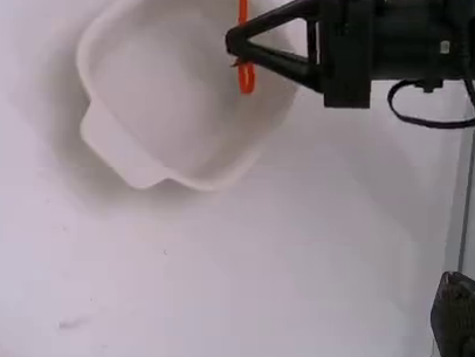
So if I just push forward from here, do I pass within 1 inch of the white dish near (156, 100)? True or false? False
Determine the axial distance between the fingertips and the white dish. ~10.0 inches
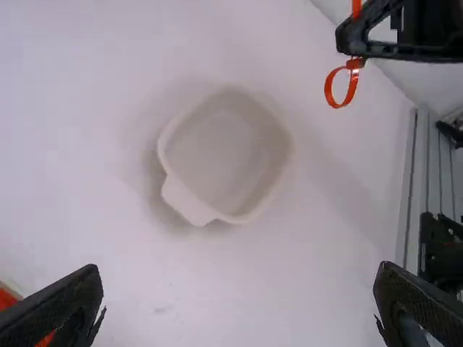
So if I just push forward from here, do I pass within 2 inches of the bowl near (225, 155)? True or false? False
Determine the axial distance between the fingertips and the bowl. ~11.1 inches
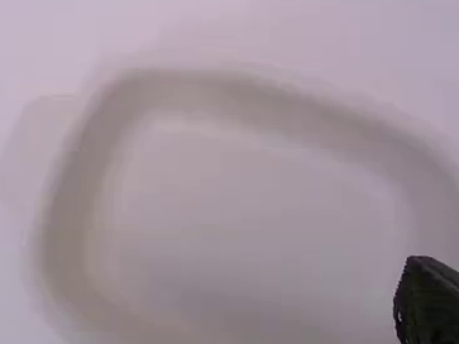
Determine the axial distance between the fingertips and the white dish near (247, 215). ~5.2 inches
